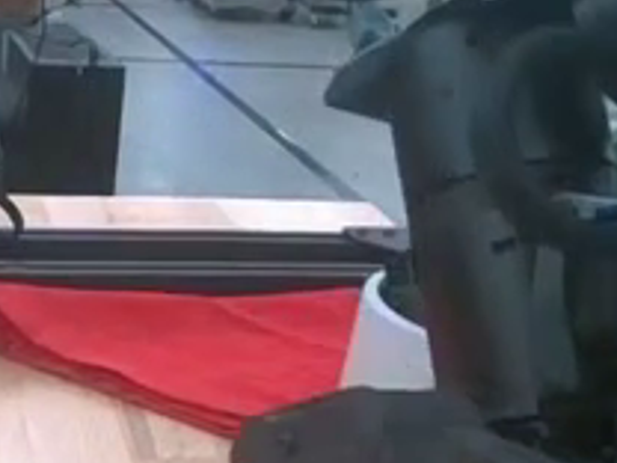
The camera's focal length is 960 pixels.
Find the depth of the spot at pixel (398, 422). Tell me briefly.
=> That's 219 mm.
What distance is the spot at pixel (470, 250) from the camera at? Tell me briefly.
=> The camera is 275 mm from the spot at pixel (470, 250).
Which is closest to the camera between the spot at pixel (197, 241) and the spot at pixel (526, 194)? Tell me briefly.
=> The spot at pixel (526, 194) is closer.
